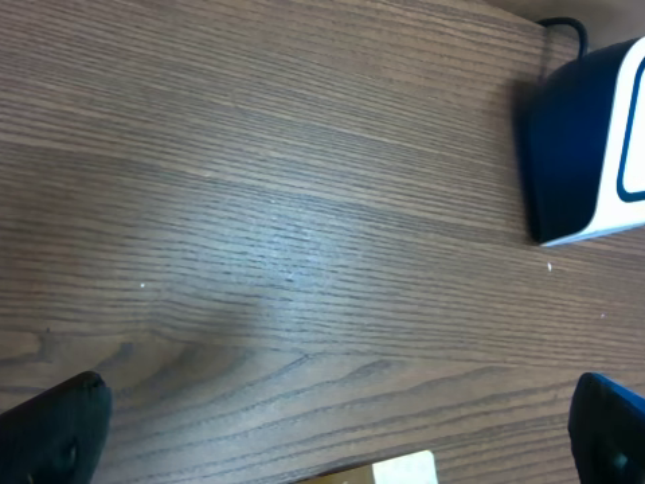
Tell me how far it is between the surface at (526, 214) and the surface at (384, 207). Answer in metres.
That's roughly 0.114 m.
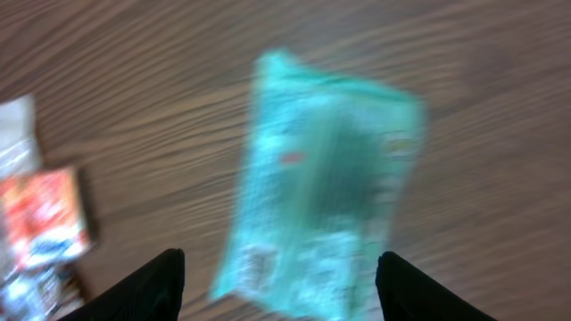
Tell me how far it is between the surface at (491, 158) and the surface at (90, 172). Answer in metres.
That's roughly 0.339 m.
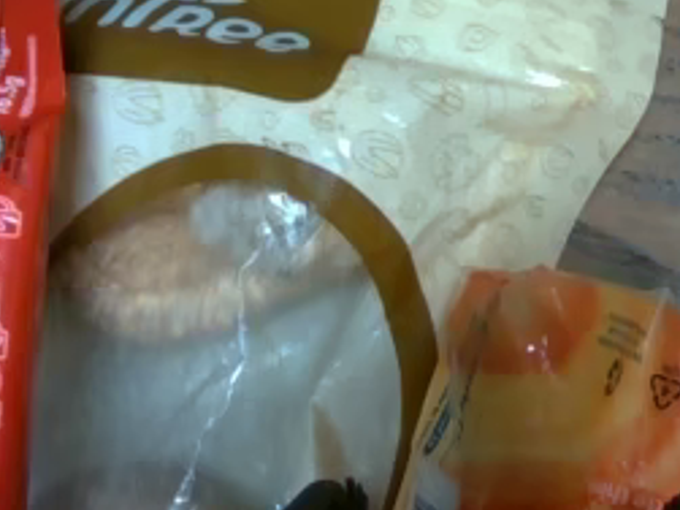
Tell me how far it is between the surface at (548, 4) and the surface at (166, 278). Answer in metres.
That's roughly 0.069 m.
